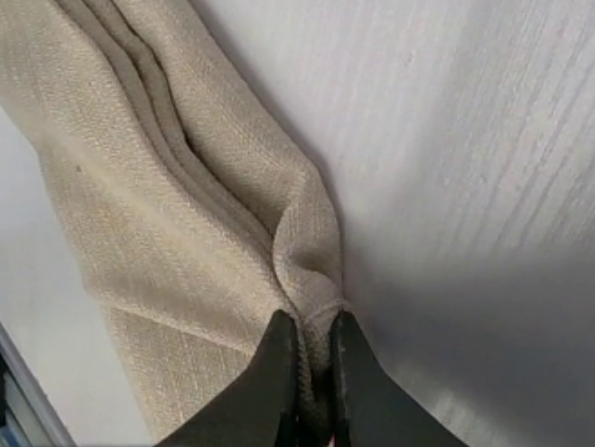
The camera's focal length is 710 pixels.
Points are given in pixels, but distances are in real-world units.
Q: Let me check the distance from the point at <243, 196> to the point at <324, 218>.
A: about 2.6 centimeters
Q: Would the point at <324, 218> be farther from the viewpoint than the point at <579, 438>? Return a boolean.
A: true
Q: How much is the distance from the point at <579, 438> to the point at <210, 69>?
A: about 11.0 centimeters
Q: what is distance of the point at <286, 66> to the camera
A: about 15.5 centimeters
